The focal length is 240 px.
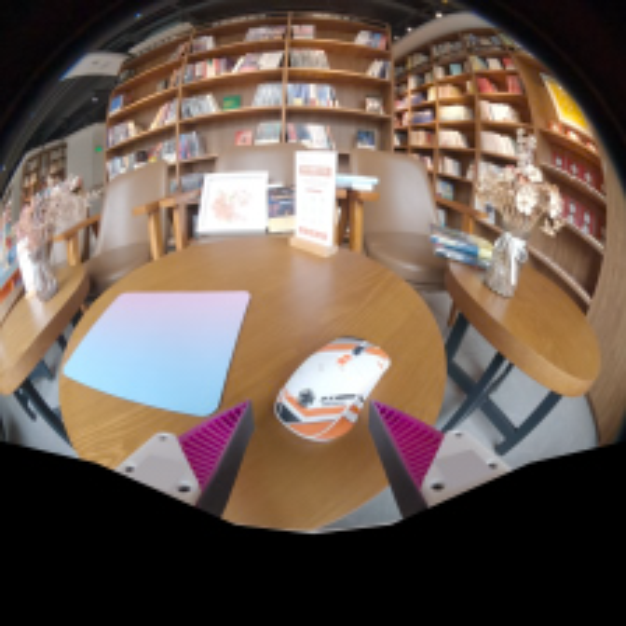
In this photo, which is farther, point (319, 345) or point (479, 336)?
point (479, 336)

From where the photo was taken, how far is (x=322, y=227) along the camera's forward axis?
1.546 feet

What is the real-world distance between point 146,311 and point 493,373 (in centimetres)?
64.8

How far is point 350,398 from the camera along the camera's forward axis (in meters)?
0.184

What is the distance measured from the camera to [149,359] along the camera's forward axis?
235 millimetres

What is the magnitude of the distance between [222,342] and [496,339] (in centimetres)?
43.2

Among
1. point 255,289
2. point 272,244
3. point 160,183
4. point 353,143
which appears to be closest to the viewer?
point 255,289

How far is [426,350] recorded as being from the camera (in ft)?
0.898

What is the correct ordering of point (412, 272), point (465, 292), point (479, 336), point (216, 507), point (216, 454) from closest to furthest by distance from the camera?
point (216, 507), point (216, 454), point (465, 292), point (412, 272), point (479, 336)

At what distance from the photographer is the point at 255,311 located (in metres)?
0.324

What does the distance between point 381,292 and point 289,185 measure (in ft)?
2.675

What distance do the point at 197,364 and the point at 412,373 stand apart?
9.16 inches

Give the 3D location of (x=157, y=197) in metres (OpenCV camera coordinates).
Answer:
(-0.735, -0.544, 0.884)

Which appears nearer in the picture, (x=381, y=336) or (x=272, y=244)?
(x=381, y=336)

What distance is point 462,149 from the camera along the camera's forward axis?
1698 mm

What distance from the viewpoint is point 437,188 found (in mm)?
2368

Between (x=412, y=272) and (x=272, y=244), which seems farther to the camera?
(x=412, y=272)

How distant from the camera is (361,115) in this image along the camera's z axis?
1483 millimetres

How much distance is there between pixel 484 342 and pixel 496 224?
1401mm

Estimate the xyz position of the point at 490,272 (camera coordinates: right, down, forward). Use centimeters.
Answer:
(38.1, -8.5, 41.8)

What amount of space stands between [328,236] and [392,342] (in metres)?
0.274

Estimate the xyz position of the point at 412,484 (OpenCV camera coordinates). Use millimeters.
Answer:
(37, 64, 68)

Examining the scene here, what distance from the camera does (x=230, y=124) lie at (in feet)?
5.002
